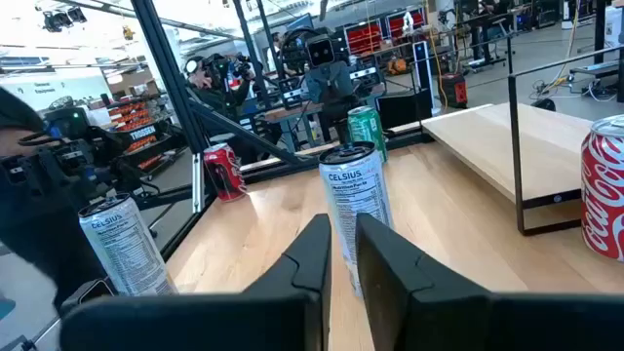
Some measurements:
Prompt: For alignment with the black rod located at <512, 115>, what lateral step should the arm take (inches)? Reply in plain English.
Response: To line the gripper up with the black rod located at <512, 115>, it needs to move 7.5 inches to the right.

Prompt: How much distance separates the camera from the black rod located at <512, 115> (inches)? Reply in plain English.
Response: Seen from the camera, the black rod located at <512, 115> lies at a depth of 12.5 inches.

